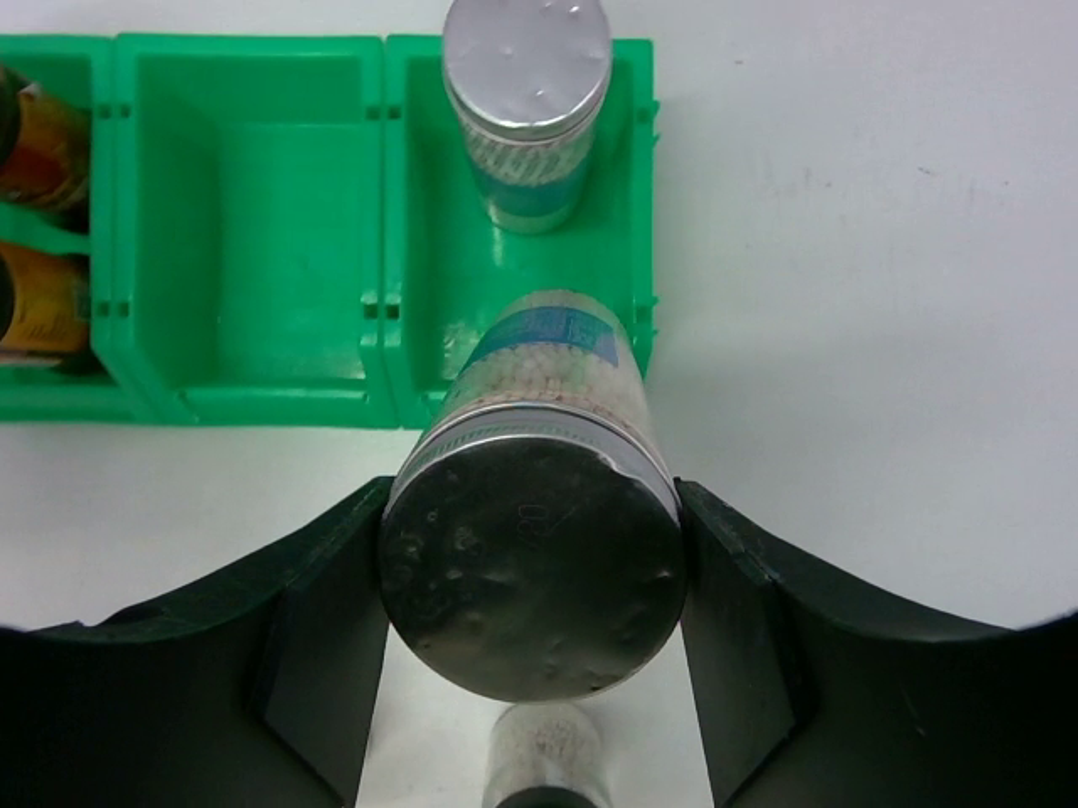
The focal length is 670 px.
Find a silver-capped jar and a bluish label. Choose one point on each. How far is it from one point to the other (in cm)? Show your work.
Silver-capped jar: at (526, 63), depth ≈ 21.9 cm
Bluish label: at (548, 324), depth ≈ 17.3 cm
Difference across the image ≈ 9.2 cm
Depth difference = 21.9 − 17.3 = 4.6 cm
Total distance = √(difference across the image² + depth difference²) = √(9.2² + 4.6²) = 10.3 cm
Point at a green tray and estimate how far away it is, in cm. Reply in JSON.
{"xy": [300, 265], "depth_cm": 37.0}
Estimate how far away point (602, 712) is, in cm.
37.7
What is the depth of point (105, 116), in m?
0.29
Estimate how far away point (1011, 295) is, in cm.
37.1
